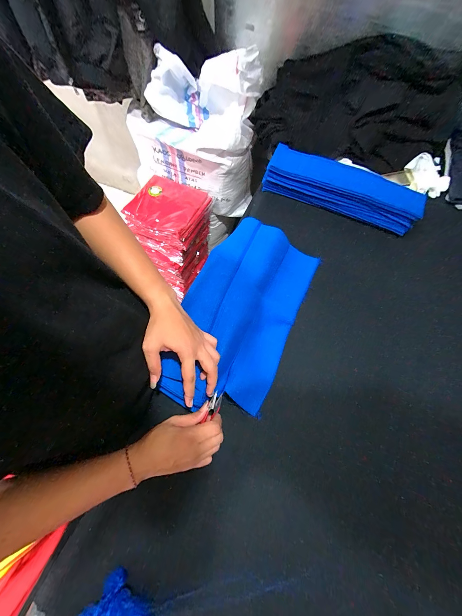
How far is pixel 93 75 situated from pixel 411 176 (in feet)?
3.654

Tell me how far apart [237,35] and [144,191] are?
0.677m

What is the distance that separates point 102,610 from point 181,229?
0.974 meters

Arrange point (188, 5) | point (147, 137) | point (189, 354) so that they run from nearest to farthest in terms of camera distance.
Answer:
point (189, 354) → point (188, 5) → point (147, 137)

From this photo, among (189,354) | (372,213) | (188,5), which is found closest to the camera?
(189,354)

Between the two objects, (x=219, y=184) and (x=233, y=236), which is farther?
(x=219, y=184)

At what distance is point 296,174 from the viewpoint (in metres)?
0.640

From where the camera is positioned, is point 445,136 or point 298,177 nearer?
point 298,177

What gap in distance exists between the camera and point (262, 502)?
53.0 centimetres

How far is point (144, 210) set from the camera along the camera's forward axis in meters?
1.011

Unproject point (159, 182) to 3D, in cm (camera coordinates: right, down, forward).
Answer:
(-32.4, -56.9, 107.0)

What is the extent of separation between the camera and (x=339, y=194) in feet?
2.100

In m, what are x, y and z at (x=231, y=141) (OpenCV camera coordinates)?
(0.001, -0.598, 0.848)

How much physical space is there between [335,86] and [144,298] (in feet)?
2.770

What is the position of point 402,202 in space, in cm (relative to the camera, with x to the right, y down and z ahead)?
(44.3, -27.2, 61.0)

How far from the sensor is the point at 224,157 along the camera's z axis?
0.890m

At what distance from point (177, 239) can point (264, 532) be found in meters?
0.929

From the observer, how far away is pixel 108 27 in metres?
0.740

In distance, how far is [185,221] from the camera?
0.998m

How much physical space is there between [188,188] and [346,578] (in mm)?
1269

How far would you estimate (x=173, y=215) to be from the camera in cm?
101.1

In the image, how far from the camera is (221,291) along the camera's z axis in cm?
73.0

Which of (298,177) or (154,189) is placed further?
(154,189)
